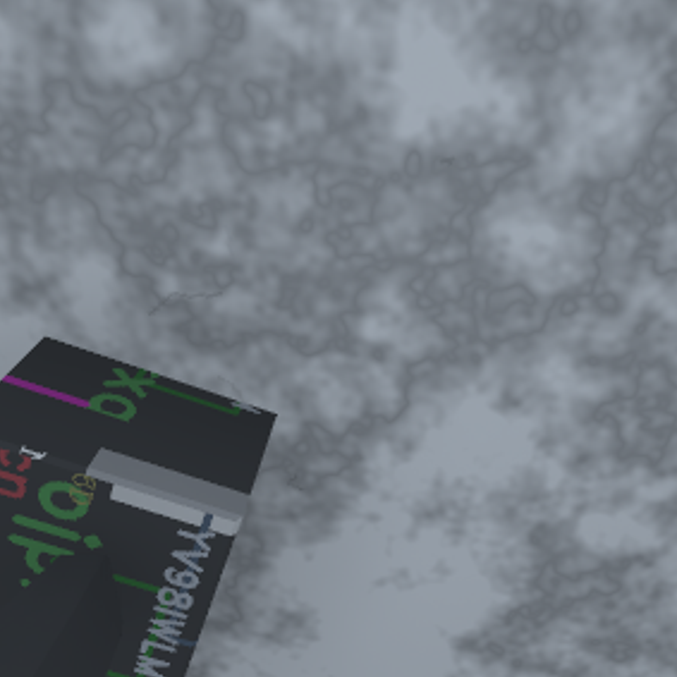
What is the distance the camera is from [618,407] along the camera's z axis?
0.140 meters

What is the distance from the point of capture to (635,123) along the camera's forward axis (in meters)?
0.119

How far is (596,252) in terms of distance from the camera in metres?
0.128

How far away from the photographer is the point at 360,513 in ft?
0.513

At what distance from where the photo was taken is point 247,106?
0.409 ft

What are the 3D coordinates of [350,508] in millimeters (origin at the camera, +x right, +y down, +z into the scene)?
(3, 33, 156)

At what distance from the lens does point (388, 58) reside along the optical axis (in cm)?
11.9

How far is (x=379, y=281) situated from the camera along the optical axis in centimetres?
13.5

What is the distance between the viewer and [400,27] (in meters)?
0.117
